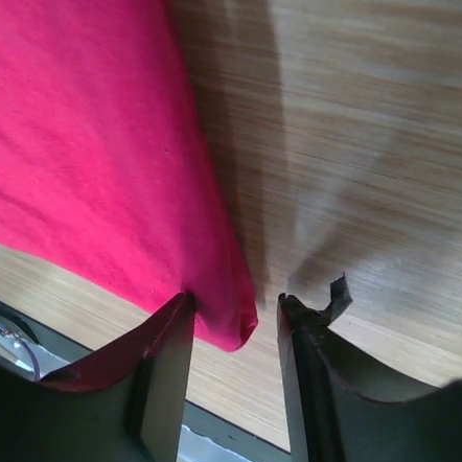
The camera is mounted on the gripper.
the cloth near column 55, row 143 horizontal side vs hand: left
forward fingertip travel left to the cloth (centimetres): 3
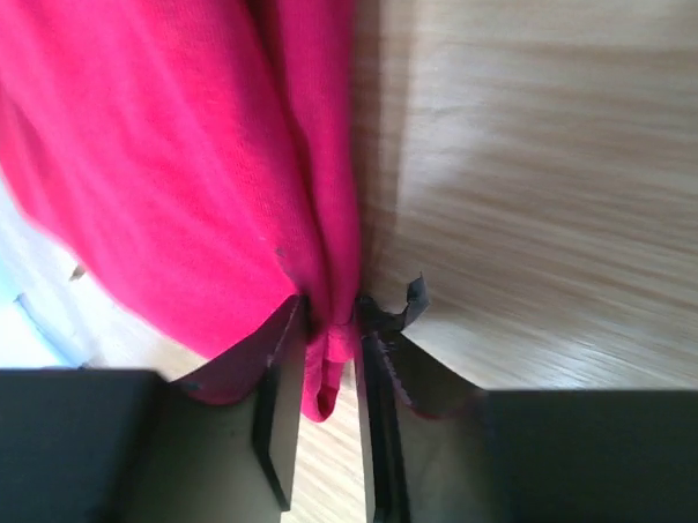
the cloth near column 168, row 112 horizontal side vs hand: left
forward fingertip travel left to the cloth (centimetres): 4
